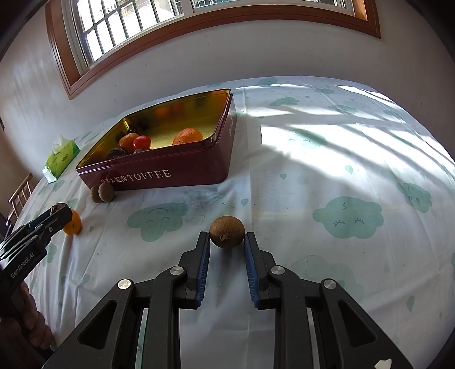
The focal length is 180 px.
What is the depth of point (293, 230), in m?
0.127
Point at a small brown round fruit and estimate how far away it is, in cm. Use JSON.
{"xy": [226, 231], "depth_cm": 11.4}
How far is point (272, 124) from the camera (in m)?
0.240
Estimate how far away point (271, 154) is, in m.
0.192
